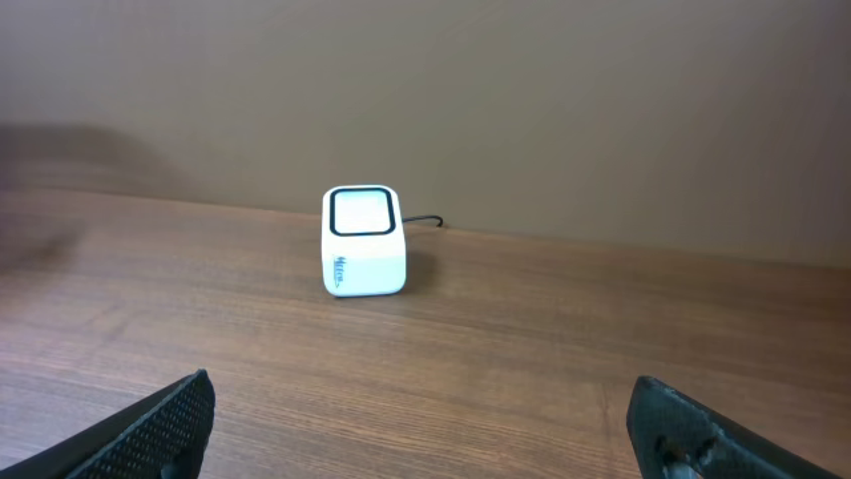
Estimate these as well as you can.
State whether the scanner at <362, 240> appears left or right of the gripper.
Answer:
left
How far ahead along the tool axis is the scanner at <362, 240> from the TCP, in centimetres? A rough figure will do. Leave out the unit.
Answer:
35
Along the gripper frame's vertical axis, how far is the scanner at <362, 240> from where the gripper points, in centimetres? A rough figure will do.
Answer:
down 12
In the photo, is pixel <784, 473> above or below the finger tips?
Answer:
below
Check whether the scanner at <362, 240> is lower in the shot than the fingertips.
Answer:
no
